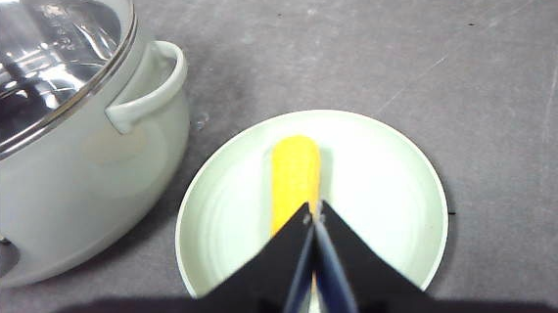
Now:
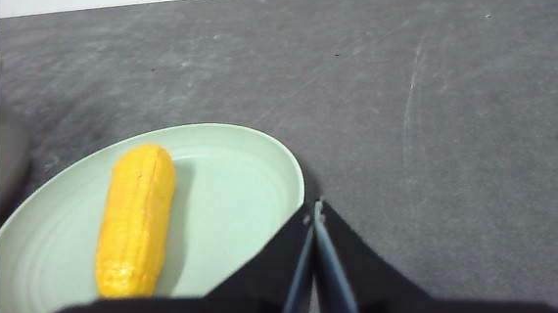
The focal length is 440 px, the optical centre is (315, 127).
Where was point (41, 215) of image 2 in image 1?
[210, 186]
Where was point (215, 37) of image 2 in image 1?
out of view
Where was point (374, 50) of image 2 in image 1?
[513, 24]
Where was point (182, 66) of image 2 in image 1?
[308, 14]
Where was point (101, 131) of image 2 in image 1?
[241, 89]
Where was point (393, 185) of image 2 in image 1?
[526, 211]
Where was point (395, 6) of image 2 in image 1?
out of view
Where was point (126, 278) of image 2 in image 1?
hidden
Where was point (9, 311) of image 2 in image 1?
[200, 280]
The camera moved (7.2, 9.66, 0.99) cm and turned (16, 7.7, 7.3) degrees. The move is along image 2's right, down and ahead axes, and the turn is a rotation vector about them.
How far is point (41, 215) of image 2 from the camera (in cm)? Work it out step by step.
In image 1: (210, 186)
Lens distortion: small
Without the rotation = (210, 186) rotated by (-16, -7.7, -7.3) degrees = (150, 345)
Shift in y = 345 − 215 = 130 px
Pixels from centre = 345 − 127 = 218 px
Depth = (focal length × move down − pixels from centre × move ahead) / shift = (440 × 9.66 − 218 × 0.99) / 130 = (4250.4 − 215.82) / 130 = 4034.58 / 130 = 31.0 cm
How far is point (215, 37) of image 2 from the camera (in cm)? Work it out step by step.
In image 1: out of view, so can't triangulate
Depth by eye ≈ 61.3 cm
